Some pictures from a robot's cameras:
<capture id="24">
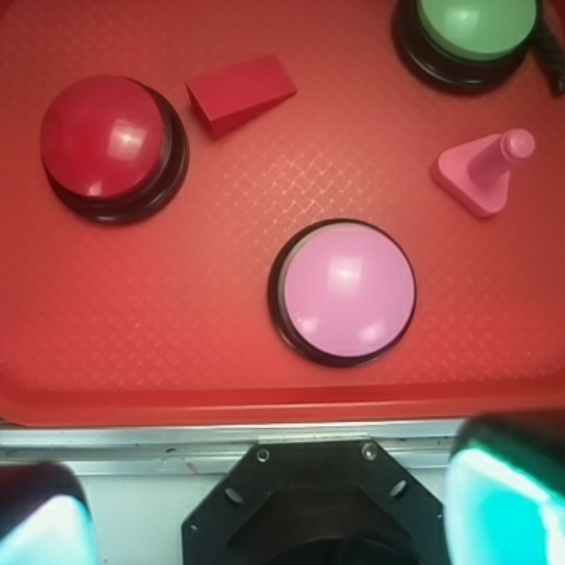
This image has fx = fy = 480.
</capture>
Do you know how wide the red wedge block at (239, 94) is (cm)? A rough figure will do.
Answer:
approx. 3 cm
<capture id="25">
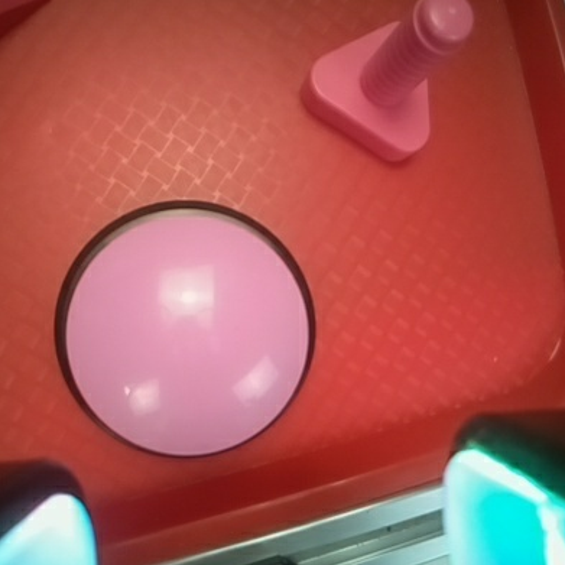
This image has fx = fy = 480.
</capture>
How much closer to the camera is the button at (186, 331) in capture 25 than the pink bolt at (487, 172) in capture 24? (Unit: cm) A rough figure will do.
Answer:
12 cm
